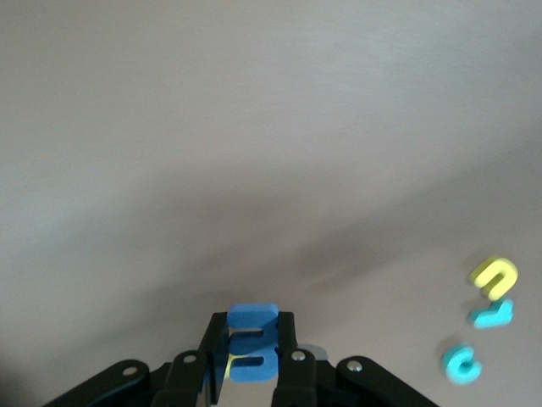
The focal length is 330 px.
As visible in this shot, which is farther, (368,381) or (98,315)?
(98,315)

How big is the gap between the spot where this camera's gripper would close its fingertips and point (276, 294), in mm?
65

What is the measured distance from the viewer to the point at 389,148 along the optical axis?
0.210 metres

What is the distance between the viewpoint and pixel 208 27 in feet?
0.632

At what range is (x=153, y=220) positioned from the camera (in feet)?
0.707

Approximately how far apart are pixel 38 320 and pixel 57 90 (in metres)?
0.157

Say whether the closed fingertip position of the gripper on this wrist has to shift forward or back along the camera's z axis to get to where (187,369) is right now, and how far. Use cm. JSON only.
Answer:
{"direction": "back", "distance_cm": 5.3}

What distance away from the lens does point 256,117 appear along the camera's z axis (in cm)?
20.4

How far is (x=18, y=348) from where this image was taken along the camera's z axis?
0.232 metres

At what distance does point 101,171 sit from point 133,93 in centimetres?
5.3

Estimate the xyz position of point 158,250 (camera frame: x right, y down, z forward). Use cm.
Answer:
(-7.7, 2.9, 22.0)

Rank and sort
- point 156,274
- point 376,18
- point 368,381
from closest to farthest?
point 368,381
point 376,18
point 156,274

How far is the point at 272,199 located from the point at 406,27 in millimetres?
132

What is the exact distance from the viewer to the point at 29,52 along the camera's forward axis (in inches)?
7.60

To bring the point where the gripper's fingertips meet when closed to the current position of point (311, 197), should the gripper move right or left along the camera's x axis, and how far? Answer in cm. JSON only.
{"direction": "right", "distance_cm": 3.5}

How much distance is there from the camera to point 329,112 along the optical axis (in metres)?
0.204

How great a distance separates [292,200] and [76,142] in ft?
0.463

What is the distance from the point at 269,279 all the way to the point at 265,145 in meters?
0.090

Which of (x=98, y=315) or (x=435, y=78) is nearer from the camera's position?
(x=435, y=78)

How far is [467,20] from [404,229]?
0.132 metres

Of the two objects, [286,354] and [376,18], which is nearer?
[286,354]

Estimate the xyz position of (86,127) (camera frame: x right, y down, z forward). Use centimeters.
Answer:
(-11.6, -4.9, 20.3)

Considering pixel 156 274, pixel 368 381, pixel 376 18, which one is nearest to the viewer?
pixel 368 381

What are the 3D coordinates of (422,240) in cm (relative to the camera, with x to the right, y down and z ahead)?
(10.1, 2.3, 22.3)

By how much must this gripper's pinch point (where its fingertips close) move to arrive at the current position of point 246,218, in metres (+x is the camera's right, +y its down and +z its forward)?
(-0.007, -0.055, 0.053)

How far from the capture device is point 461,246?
0.224 m

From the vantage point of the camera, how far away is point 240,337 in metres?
0.147
